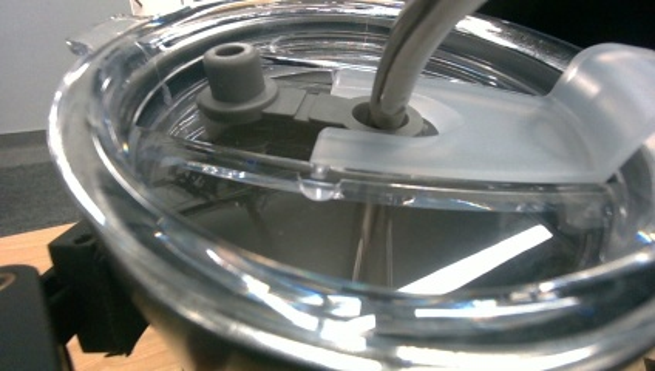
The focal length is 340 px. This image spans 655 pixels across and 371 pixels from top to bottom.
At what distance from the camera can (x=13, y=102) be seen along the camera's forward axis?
1.308m

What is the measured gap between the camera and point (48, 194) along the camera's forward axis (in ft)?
4.036

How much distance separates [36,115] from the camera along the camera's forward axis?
1370 mm

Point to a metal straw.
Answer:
[405, 53]

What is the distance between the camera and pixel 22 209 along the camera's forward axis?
45.78 inches

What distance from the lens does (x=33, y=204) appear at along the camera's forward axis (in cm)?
118.4

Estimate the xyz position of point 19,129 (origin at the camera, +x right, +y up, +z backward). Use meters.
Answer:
(-1.275, 0.235, -1.377)

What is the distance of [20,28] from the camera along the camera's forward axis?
1169 mm

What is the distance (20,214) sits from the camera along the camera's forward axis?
1.146 m

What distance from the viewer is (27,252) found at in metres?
0.365

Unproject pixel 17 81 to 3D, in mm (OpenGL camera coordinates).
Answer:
(-1180, 399, -1269)
